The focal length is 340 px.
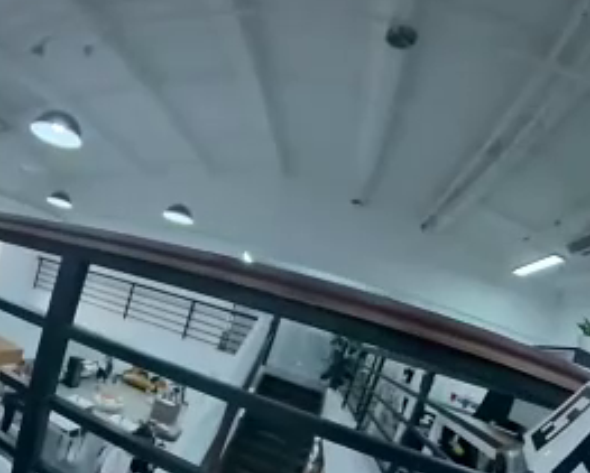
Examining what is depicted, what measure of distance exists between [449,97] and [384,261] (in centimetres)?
327.3

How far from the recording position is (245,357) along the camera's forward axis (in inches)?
171.34

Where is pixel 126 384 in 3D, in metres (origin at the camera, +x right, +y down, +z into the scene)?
(-4.354, 3.914, 7.692)

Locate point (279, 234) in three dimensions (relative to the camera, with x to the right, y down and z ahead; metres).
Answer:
(-0.274, -0.046, 6.370)

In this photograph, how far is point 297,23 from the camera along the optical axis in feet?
10.583

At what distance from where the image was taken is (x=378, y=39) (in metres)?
3.186

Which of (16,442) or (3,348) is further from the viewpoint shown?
(16,442)

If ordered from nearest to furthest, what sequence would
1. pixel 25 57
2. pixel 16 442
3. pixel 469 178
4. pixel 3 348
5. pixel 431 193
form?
pixel 3 348, pixel 16 442, pixel 25 57, pixel 469 178, pixel 431 193

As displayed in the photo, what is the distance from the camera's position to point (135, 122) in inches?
192.05

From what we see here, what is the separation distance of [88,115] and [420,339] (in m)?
5.642

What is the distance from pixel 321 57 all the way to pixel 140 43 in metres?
1.915

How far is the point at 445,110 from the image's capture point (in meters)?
3.969

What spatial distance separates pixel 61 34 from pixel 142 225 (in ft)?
12.970

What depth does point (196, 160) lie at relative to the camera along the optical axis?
603.9 cm

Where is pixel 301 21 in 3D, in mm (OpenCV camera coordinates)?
(170, -2008, 3199)

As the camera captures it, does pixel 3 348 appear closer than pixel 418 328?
Yes

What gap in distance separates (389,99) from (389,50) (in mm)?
690

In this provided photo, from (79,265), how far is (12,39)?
4.219m

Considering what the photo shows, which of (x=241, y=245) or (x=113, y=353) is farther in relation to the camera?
(x=241, y=245)

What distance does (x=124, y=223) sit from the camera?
633.1 cm

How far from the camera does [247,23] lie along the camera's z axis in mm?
3252

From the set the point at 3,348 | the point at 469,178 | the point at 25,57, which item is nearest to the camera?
the point at 3,348

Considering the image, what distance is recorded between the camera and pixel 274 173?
628.9 centimetres
